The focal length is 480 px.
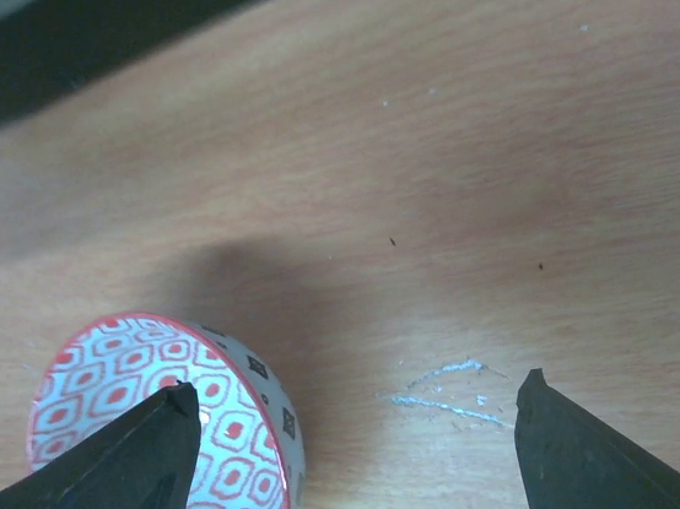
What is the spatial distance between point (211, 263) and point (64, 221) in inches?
3.93

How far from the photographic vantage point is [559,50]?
17.0cm

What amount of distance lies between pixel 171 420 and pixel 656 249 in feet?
0.52

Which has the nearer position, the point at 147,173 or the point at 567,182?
the point at 567,182

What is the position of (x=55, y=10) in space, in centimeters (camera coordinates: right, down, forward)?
(-10.6, -9.1, 18.0)

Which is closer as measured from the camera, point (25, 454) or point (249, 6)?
point (249, 6)

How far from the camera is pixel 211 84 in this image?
8.99 inches

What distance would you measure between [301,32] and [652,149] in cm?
14.7

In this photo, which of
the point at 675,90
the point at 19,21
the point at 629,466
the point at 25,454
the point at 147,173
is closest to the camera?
the point at 629,466

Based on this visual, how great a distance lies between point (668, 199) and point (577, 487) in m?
0.13

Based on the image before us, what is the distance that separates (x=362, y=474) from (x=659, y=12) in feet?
0.67

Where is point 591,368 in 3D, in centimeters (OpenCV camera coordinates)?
(8.9, 4.0, 16.8)

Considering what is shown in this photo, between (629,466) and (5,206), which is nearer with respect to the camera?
(629,466)

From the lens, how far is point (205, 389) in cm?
21.8

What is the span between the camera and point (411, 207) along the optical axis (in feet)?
0.63

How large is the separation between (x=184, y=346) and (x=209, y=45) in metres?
0.14

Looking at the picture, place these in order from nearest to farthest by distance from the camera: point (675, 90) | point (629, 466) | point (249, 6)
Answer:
point (629, 466), point (675, 90), point (249, 6)

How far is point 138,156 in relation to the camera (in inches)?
9.68

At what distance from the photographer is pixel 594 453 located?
65 millimetres

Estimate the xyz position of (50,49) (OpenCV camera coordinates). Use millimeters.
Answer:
(-122, -87, 204)

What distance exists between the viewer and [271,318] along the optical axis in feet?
0.71

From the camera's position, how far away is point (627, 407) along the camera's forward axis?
6.44 inches

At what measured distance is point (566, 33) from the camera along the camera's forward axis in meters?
0.17
